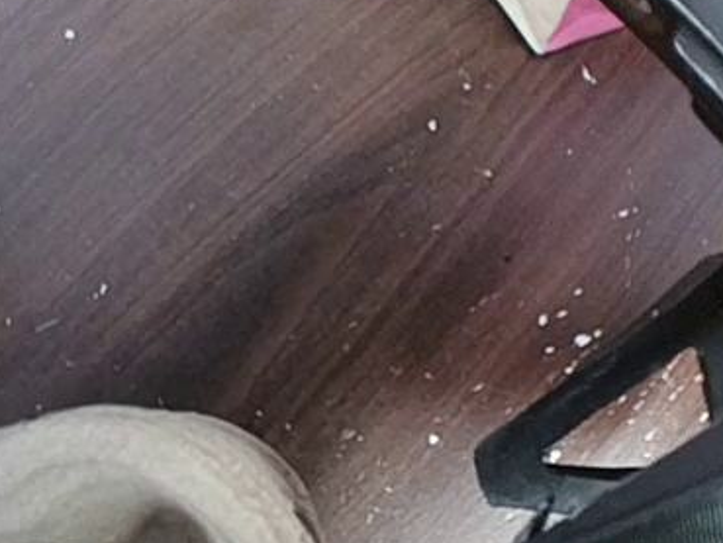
- Range to the spot at (x=388, y=251)? Round it.
- Close to 0.22 m.
- Between the spot at (x=34, y=18) and the spot at (x=388, y=251), what's the distance? Round it.
- Best guess: 0.18 m.
- What's the camera depth reading for the spot at (x=696, y=249)? Round it.
- I'd say 0.22 m.
- Depth to the spot at (x=410, y=22), please. Round it.
- Its depth is about 0.24 m.
- Work out how far the spot at (x=490, y=406) is from the spot at (x=696, y=249). Round it.
- 0.10 m
- Judge whether the spot at (x=34, y=18) lies more than 0.47 m away from the camera.
- Nope.
- What is the depth value of the spot at (x=6, y=383)? Round it.
- Roughly 0.21 m.
- Tell me the distance from the camera to the spot at (x=524, y=263). Round it.
- I'd estimate 0.22 m.
